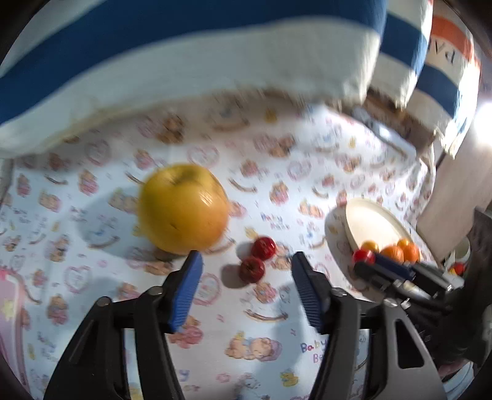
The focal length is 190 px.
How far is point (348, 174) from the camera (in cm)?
27.5
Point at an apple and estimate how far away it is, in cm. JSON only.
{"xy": [184, 208], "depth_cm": 13.8}
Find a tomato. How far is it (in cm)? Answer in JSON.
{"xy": [363, 255], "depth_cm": 15.3}
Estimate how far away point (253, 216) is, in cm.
24.5
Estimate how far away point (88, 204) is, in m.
0.180
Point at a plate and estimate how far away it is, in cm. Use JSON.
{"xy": [369, 222], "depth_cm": 29.3}
